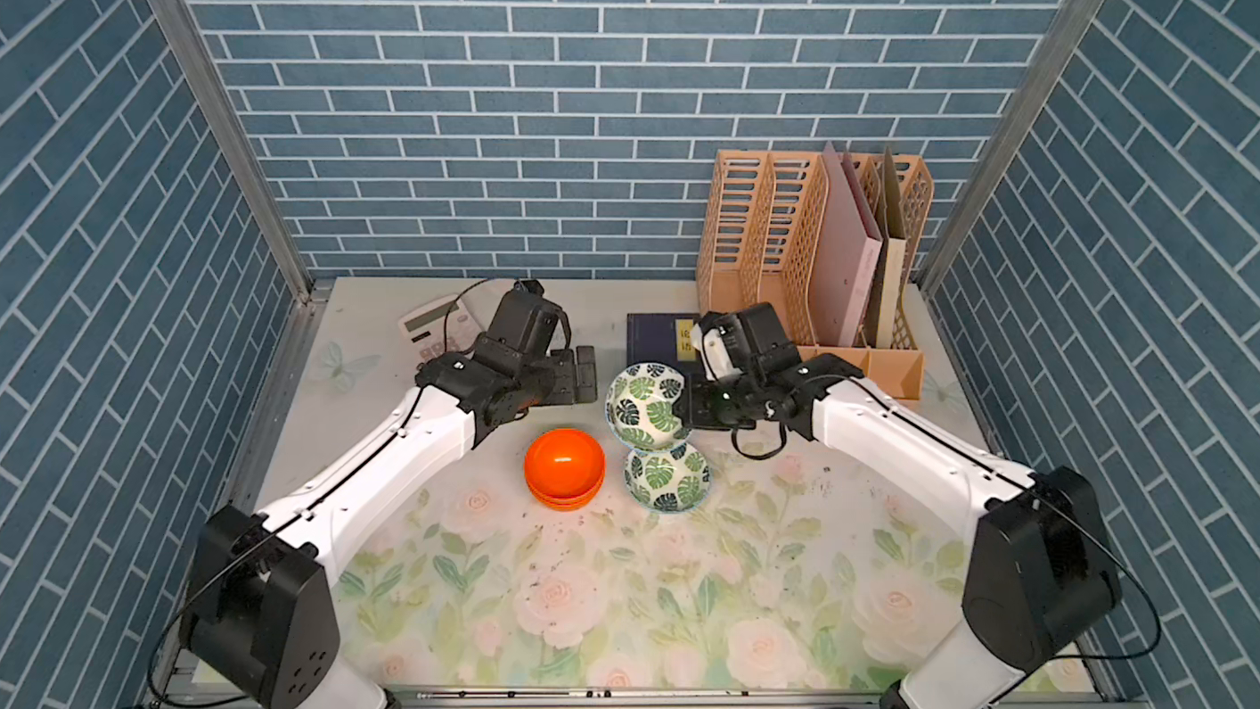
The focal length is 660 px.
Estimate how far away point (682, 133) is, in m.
1.031
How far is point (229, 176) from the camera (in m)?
1.040
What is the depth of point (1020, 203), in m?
1.015
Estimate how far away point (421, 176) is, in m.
1.090
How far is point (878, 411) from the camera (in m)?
0.581
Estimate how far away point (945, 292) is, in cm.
123.5
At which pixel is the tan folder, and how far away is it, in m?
(890, 292), 0.948 m
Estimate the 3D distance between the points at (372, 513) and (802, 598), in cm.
62.0
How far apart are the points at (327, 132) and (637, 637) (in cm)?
86.8
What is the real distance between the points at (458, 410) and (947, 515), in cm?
40.2
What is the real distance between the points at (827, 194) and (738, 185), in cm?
15.2
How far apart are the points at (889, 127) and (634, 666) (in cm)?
87.3
